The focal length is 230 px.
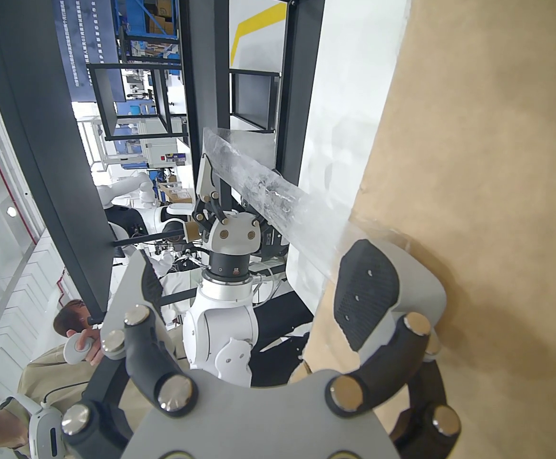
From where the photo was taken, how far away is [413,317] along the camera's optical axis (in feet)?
0.243

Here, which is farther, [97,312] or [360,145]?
[97,312]

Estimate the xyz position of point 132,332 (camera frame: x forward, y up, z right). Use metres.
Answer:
(0.073, -0.034, -0.048)

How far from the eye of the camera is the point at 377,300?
0.085 meters

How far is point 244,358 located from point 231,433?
309mm

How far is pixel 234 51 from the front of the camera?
1.861 m

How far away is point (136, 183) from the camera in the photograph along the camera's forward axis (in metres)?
1.473

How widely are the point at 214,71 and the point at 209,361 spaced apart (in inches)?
19.34

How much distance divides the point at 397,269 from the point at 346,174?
0.276 metres

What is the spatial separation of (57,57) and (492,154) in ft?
2.580

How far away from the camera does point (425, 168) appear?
7.6 cm

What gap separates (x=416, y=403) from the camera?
0.231 ft

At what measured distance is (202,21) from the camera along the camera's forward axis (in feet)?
1.450

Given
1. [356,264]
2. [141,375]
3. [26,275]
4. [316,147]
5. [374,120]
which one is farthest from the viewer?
[26,275]

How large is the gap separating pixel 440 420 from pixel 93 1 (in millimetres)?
4215

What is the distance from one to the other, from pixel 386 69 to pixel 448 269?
263mm

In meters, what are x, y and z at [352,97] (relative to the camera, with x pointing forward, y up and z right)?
(0.297, 0.171, 0.096)

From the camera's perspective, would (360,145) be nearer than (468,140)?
No

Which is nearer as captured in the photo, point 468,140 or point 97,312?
point 468,140

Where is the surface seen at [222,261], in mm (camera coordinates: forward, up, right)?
(301, -46, -75)

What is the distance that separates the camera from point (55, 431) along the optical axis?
54.8 centimetres

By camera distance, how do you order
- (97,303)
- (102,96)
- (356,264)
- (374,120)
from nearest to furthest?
(356,264), (374,120), (97,303), (102,96)

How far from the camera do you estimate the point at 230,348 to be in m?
0.310
